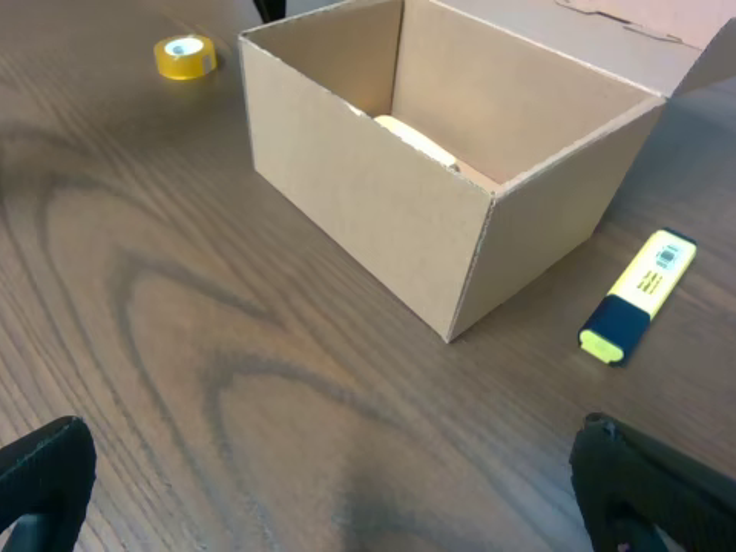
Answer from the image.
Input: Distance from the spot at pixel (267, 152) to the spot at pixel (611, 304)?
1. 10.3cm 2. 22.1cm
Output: 2.
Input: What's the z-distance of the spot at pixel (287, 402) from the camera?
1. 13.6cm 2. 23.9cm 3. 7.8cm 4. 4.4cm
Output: 2.
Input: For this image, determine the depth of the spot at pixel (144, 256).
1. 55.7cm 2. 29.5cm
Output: 2.
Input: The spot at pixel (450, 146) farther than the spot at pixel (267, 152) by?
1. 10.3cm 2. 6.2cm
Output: 2.
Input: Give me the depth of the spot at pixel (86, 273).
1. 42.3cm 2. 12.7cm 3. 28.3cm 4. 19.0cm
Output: 3.
